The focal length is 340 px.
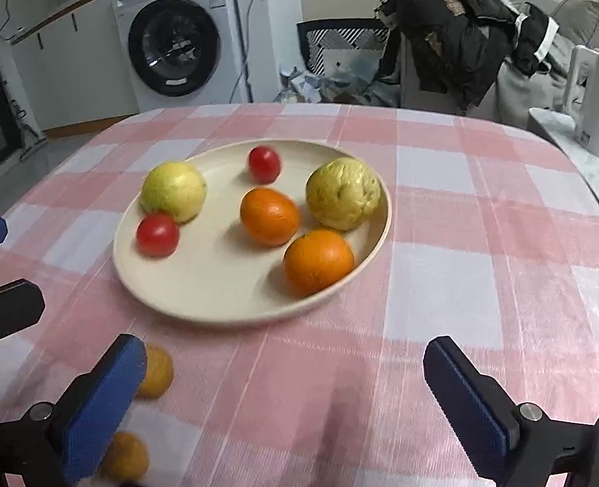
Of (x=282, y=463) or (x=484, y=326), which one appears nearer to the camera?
(x=282, y=463)

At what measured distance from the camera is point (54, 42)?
1411 millimetres

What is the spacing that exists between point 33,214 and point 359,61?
1.73 m

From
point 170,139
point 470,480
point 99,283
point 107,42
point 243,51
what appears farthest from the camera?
point 107,42

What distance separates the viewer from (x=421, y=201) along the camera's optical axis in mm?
261

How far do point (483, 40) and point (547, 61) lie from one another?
27.7cm

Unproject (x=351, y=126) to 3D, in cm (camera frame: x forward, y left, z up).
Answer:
(37.8, -6.2, 13.8)

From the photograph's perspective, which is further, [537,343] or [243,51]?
[243,51]

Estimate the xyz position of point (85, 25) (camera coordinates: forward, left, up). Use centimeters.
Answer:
(131.7, 118.4, 123.8)

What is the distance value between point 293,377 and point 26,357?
0.19 m

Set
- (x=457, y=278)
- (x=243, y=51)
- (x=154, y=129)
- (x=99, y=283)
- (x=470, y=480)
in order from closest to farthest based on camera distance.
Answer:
(x=470, y=480), (x=457, y=278), (x=99, y=283), (x=154, y=129), (x=243, y=51)

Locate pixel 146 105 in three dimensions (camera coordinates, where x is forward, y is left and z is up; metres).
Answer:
(1.478, 0.764, 0.702)

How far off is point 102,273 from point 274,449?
18.7 cm

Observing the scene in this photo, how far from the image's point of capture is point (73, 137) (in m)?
1.93

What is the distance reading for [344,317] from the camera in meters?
0.19

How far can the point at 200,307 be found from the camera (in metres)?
0.20

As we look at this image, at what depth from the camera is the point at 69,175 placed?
37.3cm

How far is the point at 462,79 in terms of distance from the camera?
0.84 meters

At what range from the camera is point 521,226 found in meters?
0.23

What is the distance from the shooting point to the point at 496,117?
92.8 centimetres

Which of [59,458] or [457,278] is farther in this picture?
[457,278]

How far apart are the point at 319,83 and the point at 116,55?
113.2 cm

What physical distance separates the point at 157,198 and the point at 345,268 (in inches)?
5.79
